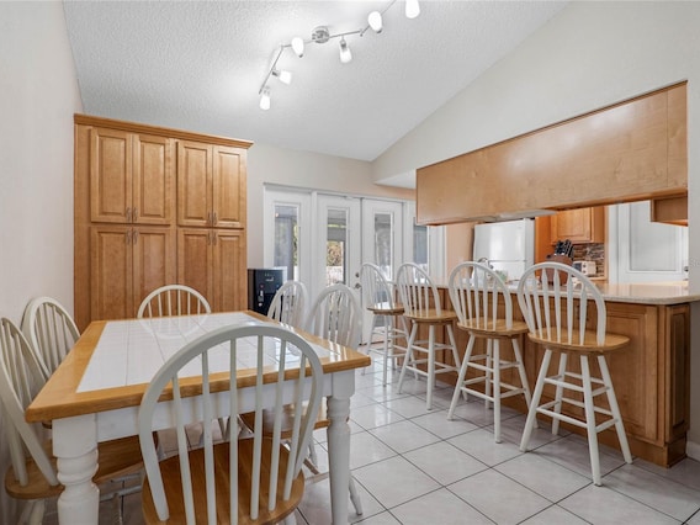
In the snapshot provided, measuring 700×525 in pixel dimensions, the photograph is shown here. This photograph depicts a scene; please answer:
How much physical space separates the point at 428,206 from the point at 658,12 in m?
2.23

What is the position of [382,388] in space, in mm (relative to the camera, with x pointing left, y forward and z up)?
(-273, 3257, -1069)

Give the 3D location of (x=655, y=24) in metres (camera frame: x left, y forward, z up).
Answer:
(-1.83, 2.37, 1.44)

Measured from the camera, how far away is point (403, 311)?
3357 mm

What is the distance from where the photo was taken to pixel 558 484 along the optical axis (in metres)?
1.89

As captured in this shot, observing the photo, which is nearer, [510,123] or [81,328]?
[81,328]

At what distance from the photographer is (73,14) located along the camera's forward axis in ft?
7.29

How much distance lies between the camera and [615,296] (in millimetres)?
2163

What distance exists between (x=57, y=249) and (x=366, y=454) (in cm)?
211

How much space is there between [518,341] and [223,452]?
2129mm

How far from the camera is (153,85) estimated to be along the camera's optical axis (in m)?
2.89

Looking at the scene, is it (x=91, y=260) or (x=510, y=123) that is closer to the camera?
(x=91, y=260)

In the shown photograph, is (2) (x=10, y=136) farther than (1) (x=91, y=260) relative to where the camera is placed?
No

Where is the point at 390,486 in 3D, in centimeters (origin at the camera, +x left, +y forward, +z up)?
(-19, 187, -109)

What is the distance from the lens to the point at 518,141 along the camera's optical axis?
324 cm

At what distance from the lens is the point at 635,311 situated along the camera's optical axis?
214 cm

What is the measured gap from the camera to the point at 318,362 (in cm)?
103

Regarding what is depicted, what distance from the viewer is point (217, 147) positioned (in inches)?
126

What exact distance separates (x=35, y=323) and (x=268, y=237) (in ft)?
8.95

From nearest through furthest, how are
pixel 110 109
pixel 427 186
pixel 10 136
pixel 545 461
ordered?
pixel 10 136 < pixel 545 461 < pixel 110 109 < pixel 427 186

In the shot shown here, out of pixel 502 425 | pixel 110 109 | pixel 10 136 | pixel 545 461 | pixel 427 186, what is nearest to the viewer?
pixel 10 136

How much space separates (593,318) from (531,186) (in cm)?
129

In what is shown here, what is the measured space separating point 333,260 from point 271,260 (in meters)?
0.79
